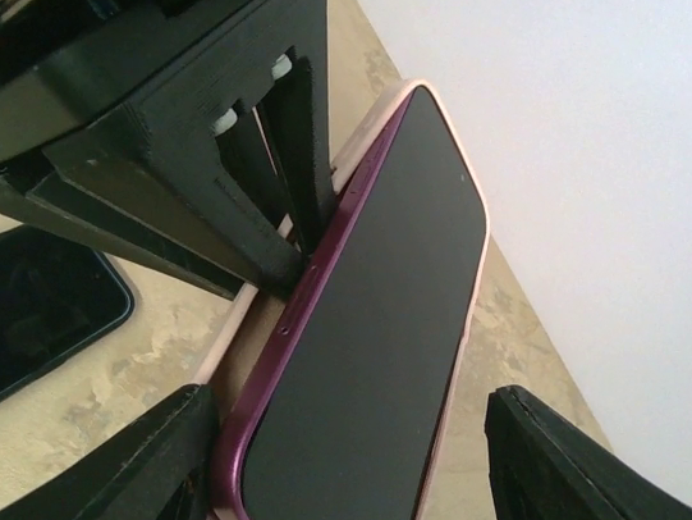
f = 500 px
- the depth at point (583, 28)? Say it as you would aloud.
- forty-three centimetres
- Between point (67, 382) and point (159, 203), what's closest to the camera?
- point (159, 203)
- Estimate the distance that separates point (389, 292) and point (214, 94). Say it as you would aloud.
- seven centimetres
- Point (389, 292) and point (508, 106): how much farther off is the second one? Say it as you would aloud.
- thirty-six centimetres
